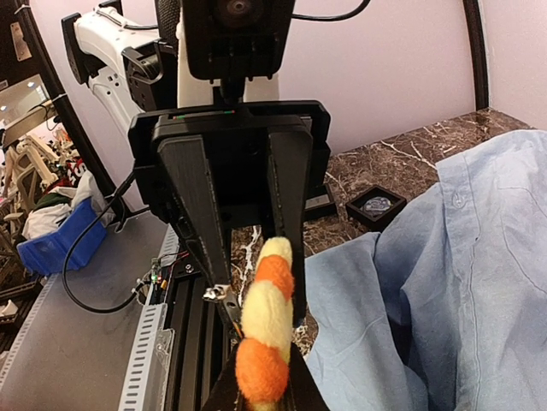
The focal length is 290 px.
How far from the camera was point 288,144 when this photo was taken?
0.392ft

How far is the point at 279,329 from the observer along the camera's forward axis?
0.067m

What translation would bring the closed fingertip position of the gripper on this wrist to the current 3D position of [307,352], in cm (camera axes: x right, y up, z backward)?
(4.3, -10.2, -18.8)

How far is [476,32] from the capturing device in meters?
0.509

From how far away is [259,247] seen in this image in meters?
0.456

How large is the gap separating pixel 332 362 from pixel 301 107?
9.11 inches

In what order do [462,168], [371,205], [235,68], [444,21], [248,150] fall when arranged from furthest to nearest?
1. [444,21]
2. [371,205]
3. [462,168]
4. [248,150]
5. [235,68]

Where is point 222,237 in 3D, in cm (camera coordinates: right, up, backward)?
(-1.6, -1.1, -10.4)

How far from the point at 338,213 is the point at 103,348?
1.395 ft

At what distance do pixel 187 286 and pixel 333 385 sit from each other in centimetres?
27.2

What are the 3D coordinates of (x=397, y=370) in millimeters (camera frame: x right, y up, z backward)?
(91, -113, -166)

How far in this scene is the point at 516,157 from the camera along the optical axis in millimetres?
182

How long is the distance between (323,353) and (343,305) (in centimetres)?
6.4

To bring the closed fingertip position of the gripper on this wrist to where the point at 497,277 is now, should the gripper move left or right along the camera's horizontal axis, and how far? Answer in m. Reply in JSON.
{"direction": "right", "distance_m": 0.143}

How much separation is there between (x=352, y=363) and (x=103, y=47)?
398 millimetres

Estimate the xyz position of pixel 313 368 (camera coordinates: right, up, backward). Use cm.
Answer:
(4.6, -15.9, -25.5)

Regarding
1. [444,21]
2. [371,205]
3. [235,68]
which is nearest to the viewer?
[235,68]

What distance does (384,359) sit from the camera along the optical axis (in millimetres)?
176

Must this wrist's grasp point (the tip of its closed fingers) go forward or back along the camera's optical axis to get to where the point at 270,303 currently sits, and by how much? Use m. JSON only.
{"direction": "back", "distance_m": 0.022}

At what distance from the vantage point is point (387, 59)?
568mm

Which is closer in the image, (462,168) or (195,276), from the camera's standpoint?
(462,168)

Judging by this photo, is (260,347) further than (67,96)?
No

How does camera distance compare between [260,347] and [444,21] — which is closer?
[260,347]

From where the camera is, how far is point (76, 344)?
379 mm

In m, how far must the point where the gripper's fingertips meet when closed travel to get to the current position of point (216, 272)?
0.034

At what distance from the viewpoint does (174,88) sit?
0.719ft

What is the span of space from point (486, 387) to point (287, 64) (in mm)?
608
